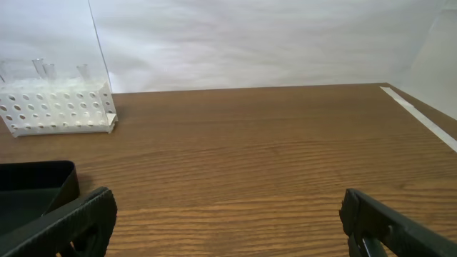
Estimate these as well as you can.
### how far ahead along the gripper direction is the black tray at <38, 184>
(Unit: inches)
Approximately 5.6 in.

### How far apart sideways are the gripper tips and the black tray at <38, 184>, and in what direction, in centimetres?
Left 27.6 cm.

